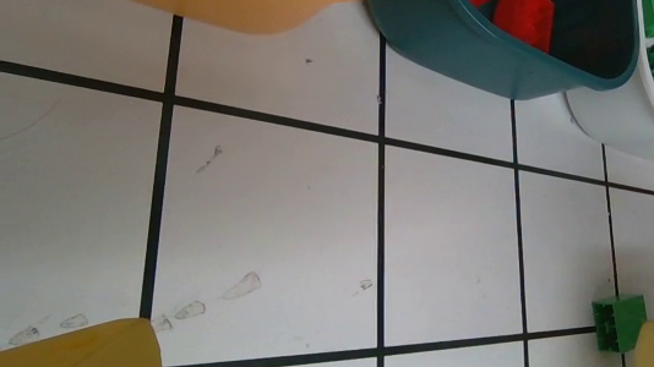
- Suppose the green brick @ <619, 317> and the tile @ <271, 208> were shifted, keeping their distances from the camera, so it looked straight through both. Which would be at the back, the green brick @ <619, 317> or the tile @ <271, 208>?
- The green brick.
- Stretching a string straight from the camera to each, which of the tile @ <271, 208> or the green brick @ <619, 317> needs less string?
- The tile.
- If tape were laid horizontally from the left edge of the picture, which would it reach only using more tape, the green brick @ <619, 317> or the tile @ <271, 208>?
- The green brick.
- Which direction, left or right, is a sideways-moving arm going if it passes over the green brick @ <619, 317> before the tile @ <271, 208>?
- Left.
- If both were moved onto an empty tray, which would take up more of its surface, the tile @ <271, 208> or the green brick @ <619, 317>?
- The tile.
